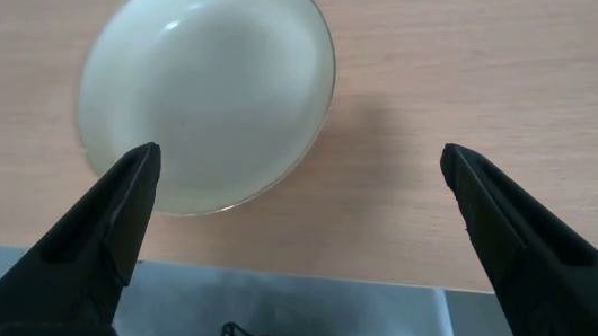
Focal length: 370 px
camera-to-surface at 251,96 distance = 211 mm
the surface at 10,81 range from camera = 243 mm
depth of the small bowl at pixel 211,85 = 217 mm
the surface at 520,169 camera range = 180 mm
